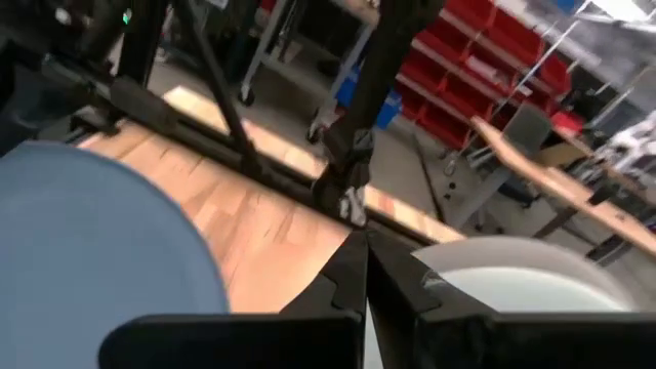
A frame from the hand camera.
How far back from the lens is the surface at (199, 127)? Answer in a sentence.
Answer: The surface at (199, 127) sits about 0.58 meters away.
How far does the camera sit from the surface at (433, 306)? Answer in a sentence.
Answer: I'd estimate 0.06 meters.
Which is closer: the surface at (409, 216), the surface at (561, 212)? Answer in a sentence.
Answer: The surface at (409, 216) sits closer.
Find out if the surface at (331, 35) is farther than 4 meters from the camera
Reply YES or NO.
Answer: NO
How far is the surface at (298, 35) from where the picture was taken? Tell me briefly.
Answer: Looks like 3.19 meters.
Between the surface at (604, 188) and the surface at (331, 35), what's the distance? Answer in a sentence.
Answer: I get 2.52 meters.
